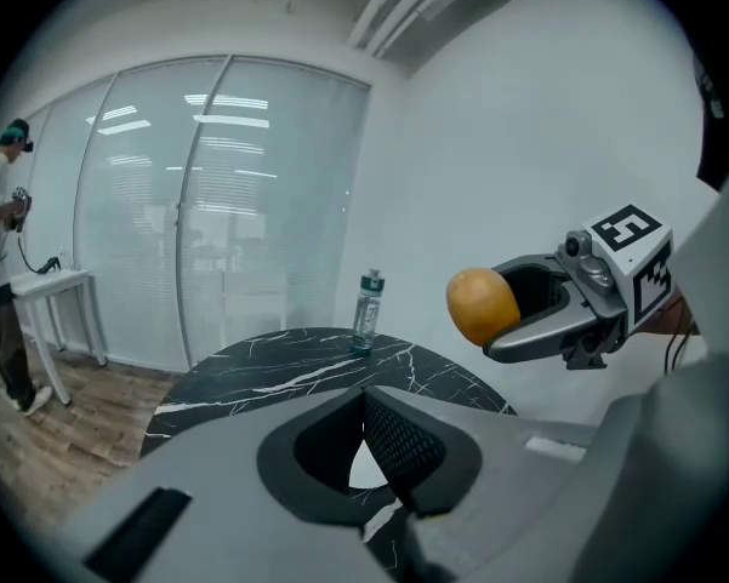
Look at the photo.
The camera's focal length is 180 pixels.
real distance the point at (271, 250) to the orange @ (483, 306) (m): 1.199
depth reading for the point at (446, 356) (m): 0.716
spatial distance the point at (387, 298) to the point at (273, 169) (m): 1.090
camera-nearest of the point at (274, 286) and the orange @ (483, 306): orange @ (483, 306)
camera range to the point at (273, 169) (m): 0.974
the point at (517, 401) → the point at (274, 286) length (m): 1.294
